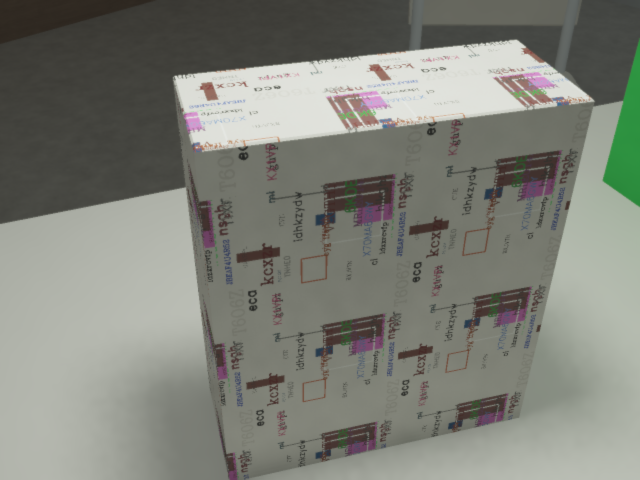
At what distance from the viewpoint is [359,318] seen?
328mm

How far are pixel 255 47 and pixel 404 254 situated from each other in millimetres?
3097

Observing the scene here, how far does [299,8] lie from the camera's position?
12.067 ft

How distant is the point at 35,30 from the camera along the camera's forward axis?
3.38 meters

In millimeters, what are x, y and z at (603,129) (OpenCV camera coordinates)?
(251, -98, 669)

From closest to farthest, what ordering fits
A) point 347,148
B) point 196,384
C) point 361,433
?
point 347,148
point 361,433
point 196,384

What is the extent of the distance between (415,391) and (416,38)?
5.400 ft

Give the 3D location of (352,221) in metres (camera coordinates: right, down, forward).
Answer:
(0.013, -0.007, 0.296)

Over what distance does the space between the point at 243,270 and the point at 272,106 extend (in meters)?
0.06

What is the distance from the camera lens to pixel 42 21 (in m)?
3.39

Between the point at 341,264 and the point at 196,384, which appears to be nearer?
the point at 341,264

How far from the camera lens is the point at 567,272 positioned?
0.51 meters

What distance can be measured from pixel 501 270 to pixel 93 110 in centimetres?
266.0

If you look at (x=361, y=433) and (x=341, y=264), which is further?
(x=361, y=433)

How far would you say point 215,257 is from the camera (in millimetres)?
289

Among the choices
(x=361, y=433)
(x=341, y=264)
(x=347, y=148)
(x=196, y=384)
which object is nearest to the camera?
(x=347, y=148)

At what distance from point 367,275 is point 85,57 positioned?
3138mm

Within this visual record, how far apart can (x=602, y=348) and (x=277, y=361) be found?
21.9 cm

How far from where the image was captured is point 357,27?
11.402ft

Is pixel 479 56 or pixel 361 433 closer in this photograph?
pixel 479 56

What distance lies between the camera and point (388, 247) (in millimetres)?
309

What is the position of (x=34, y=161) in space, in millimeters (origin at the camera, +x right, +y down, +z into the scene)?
(-938, -258, 2484)

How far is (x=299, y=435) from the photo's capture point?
0.36 metres
